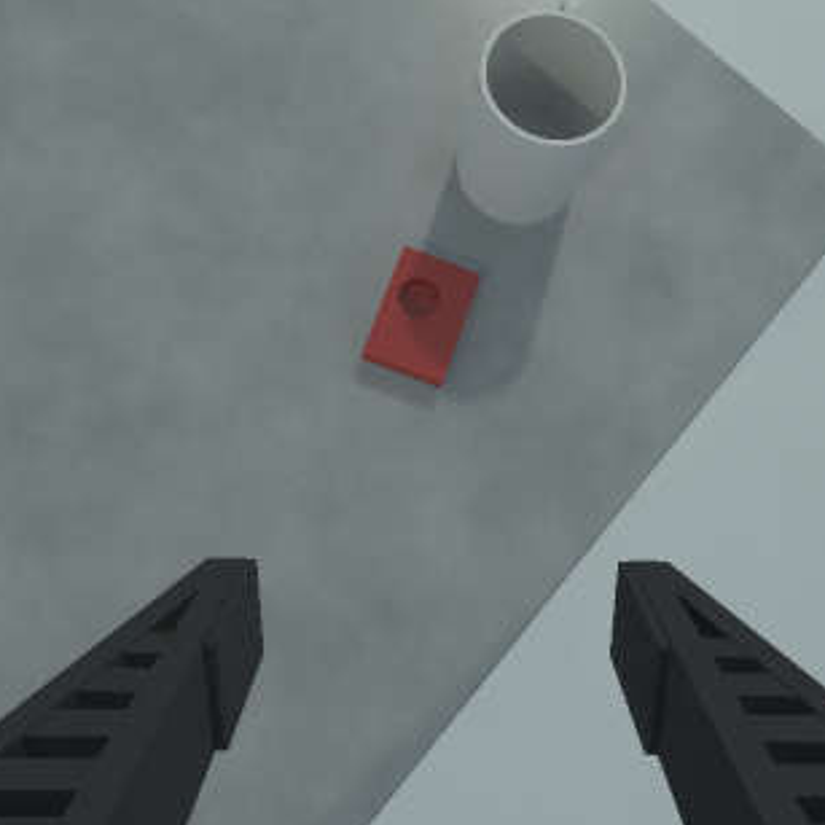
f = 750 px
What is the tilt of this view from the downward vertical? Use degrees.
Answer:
12
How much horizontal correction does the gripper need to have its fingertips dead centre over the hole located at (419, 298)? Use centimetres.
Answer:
15.3
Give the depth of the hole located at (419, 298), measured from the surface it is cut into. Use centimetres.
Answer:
0.8
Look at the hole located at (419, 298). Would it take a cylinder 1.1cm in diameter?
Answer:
yep
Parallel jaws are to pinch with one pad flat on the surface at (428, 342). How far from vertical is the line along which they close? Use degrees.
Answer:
0
